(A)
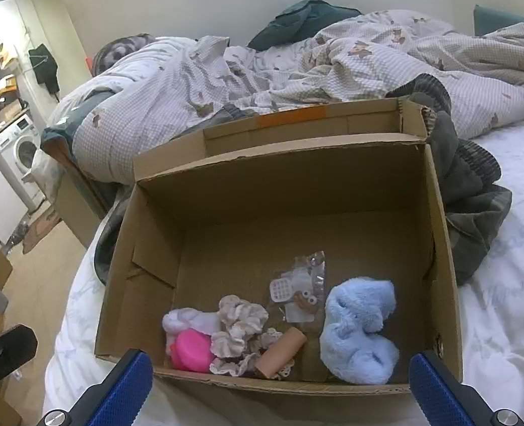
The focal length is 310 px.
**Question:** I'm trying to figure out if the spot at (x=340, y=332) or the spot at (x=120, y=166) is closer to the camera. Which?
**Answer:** the spot at (x=340, y=332)

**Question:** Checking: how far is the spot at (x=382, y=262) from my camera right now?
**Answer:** around 28.4 centimetres

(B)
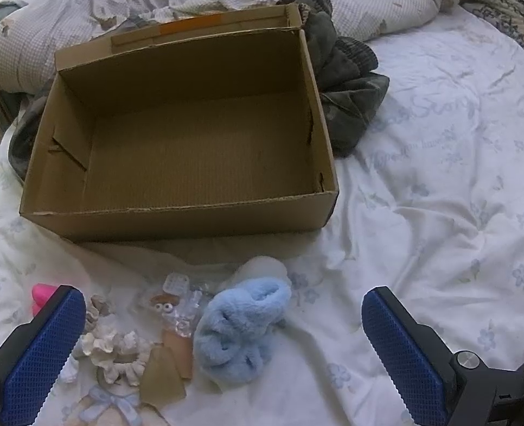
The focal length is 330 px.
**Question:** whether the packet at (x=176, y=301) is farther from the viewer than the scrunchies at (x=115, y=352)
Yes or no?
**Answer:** yes

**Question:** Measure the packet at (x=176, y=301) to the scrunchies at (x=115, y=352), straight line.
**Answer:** around 7.2 centimetres

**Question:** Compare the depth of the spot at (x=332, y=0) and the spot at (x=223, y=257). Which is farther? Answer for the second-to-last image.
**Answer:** the spot at (x=332, y=0)

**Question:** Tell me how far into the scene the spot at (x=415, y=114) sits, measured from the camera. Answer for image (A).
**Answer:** around 26.6 centimetres

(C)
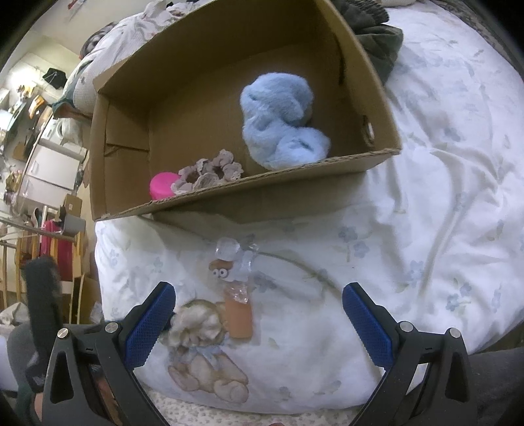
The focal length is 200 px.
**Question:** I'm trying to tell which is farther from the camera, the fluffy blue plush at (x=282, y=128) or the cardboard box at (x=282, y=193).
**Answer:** the cardboard box

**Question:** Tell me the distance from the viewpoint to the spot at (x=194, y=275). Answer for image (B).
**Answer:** around 30.3 centimetres

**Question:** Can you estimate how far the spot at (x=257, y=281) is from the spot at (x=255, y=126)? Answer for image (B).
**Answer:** around 20.5 centimetres

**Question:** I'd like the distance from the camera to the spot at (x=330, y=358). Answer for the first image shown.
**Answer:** around 19.7 centimetres

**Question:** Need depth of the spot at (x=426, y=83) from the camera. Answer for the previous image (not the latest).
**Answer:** around 48.3 centimetres

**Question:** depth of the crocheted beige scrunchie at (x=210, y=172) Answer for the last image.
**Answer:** around 20.9 centimetres

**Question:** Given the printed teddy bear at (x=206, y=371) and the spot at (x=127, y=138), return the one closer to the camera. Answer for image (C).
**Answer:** the printed teddy bear at (x=206, y=371)

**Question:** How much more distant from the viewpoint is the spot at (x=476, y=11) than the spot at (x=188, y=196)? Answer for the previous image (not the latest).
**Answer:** around 36.2 centimetres

